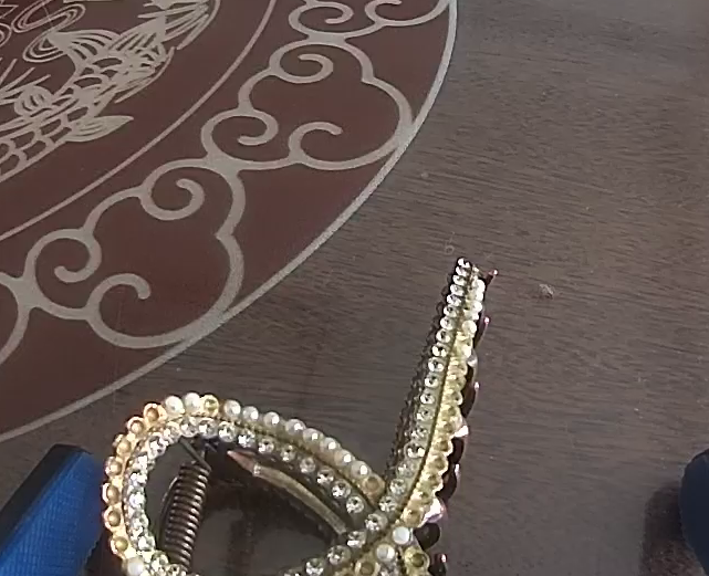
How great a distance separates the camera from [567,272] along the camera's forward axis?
178 millimetres

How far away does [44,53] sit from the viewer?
245 mm

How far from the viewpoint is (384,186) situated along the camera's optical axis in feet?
0.646

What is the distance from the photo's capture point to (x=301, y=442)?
0.399 ft

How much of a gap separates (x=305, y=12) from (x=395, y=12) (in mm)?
35

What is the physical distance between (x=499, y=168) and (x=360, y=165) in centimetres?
4.2

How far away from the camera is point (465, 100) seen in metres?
0.216

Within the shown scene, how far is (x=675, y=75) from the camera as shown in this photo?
0.221 metres

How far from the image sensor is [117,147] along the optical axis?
21.3cm

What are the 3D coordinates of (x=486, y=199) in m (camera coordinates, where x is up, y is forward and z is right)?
(0.025, 0.192, 0.038)

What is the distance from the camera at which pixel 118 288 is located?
0.183m

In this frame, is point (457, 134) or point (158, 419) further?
point (457, 134)

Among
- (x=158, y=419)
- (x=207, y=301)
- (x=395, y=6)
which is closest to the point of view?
(x=158, y=419)

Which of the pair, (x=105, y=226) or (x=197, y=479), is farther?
(x=105, y=226)

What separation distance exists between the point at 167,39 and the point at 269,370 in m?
0.148

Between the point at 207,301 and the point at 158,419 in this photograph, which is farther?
the point at 207,301

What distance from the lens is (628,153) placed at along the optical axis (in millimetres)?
200

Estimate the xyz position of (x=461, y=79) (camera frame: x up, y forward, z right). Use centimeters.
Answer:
(7.1, 22.1, 3.6)

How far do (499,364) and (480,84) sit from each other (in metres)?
0.103

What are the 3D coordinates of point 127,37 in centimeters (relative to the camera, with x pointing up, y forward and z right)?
(9.8, 24.6, -9.1)

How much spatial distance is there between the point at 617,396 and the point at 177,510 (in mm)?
106

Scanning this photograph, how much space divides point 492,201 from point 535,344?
4.7 cm

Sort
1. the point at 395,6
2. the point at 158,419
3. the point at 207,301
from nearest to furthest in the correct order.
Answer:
the point at 158,419, the point at 207,301, the point at 395,6
